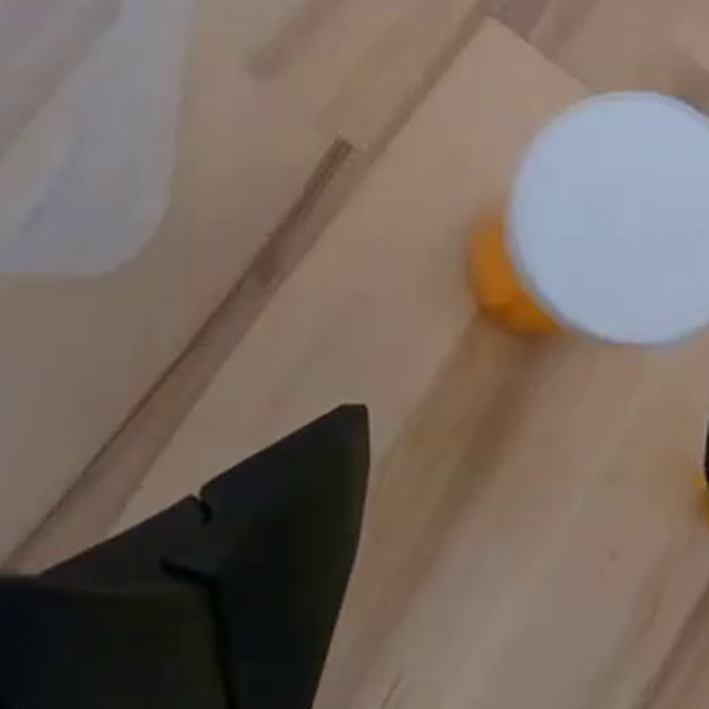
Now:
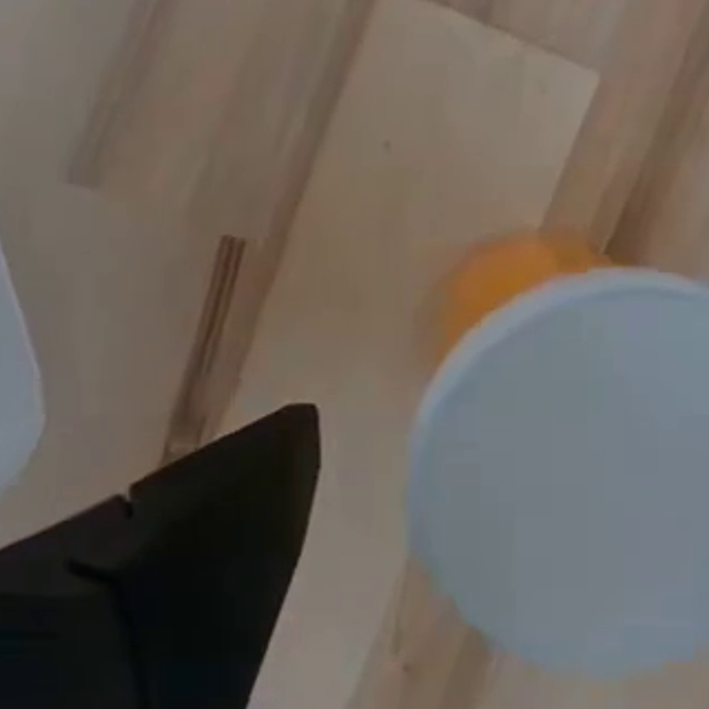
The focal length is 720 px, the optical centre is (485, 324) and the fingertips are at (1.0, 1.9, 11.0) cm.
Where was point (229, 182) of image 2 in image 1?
[355, 103]
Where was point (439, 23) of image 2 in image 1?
[519, 48]
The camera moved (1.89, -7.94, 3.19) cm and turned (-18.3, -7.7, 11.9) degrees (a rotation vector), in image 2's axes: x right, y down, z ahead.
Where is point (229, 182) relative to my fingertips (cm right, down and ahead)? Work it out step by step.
Match in image 1: (355, 103)
Lens distortion: small
Without the rotation = (355, 103) rotated by (18.3, 7.7, -11.9) degrees = (366, -148)
Disparity in y = -148 − 182 = -330 px
Pixels from centre = -148 − 324 = -472 px
Depth = (focal length × move down − pixels from centre × move ahead) ÷ disparity = (720 × (-7.94) − (-472) × 3.19) ÷ (-330) = (-5716.8 − (-1505.68)) ÷ (-330) = -4211.12 ÷ (-330) = 12.8 cm
Right of the camera = (x − centre x) × depth ÷ focal length = (229 − 485) × 12.8 ÷ 720 = -4.6 cm
Down from the camera = (y − centre y) × depth ÷ focal length = (182 − 324) × 12.8 ÷ 720 = -2.5 cm
Offset = (right, down, depth) − fingertips = (-4.6, -2.5, 12.8) − (1.0, 1.9, 11.0) = (-5.6, -4.4, 1.8) cm
Between the fingers? no
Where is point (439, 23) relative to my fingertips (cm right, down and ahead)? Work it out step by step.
Match in image 1: (519, 48)
Lens distortion: small
Without the rotation = (519, 48) rotated by (18.3, 7.7, -11.9) degrees = (536, -282)
Disparity in y = -282 − 23 = -305 px
Pixels from centre = -282 − 324 = -606 px
Depth = (focal length × move down − pixels from centre × move ahead) ÷ disparity = (720 × (-7.94) − (-606) × 3.19) ÷ (-305) = (-5716.8 − (-1933.14)) ÷ (-305) = -3783.66 ÷ (-305) = 12.4 cm
Right of the camera = (x − centre x) × depth ÷ focal length = (439 − 485) × 12.4 ÷ 720 = -0.8 cm
Down from the camera = (y − centre y) × depth ÷ focal length = (23 − 324) × 12.4 ÷ 720 = -5.2 cm
Offset = (right, down, depth) − fingertips = (-0.8, -5.2, 12.4) − (1.0, 1.9, 11.0) = (-1.8, -7.1, 1.4) cm
Between the fingers? no
